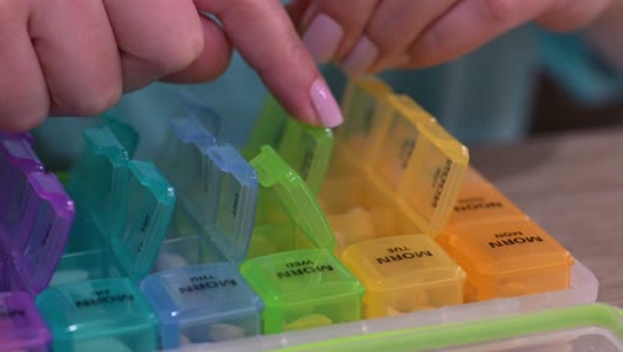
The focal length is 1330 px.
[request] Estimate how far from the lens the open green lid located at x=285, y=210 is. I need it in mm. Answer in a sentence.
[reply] Relative to the camera, the open green lid located at x=285, y=210 sits at a depth of 346 millimeters.
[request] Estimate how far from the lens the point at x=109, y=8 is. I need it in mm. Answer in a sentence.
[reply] Relative to the camera, the point at x=109, y=8 sits at a depth of 336 millimeters.
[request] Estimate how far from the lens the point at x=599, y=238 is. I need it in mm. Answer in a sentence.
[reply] Relative to the camera, the point at x=599, y=238 sits at a depth of 398 millimeters.
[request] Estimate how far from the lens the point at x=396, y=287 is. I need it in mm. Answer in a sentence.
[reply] Relative to the camera, the point at x=396, y=287 sits at a depth of 319 millimeters.
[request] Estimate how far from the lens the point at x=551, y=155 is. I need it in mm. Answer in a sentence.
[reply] Relative to the camera, the point at x=551, y=155 sits at a depth of 467 millimeters.
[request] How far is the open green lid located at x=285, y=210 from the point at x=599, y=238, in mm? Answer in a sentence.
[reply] distance from the open green lid located at x=285, y=210 to the point at x=599, y=238 is roughly 107 millimeters
